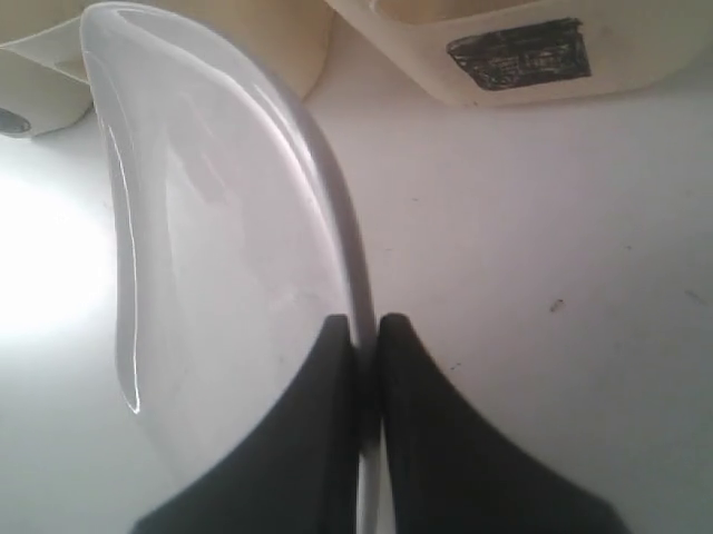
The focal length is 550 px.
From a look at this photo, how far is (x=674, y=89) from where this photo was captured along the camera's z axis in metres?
0.28

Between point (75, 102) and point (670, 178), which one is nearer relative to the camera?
point (670, 178)

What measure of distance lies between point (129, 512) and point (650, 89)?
40.4cm

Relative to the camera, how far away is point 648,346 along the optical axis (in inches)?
9.85

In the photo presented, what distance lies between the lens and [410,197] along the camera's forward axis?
0.34 metres

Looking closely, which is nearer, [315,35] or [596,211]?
[596,211]

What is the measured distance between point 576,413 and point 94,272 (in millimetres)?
393

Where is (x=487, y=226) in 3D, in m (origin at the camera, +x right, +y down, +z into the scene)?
(0.074, -0.010, 0.308)

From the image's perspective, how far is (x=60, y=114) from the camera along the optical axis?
1.792ft

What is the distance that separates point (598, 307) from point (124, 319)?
0.33 meters

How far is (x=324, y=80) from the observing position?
0.41m

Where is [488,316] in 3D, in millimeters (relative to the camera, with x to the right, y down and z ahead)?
(70, 39, 291)

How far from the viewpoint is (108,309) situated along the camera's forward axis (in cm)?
44.4

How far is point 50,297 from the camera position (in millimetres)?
490

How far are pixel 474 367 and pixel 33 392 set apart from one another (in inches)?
14.63

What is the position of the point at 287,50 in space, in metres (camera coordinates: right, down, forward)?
(-0.043, -0.124, 0.354)

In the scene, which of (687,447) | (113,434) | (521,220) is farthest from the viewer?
(113,434)

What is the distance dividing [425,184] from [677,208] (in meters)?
0.13

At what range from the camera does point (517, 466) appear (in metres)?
0.07

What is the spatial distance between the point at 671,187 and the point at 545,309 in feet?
0.28

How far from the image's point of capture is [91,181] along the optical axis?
0.52 metres

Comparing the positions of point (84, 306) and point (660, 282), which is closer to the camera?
point (660, 282)

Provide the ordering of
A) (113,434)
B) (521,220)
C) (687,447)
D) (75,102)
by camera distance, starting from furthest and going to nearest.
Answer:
(75,102), (113,434), (521,220), (687,447)
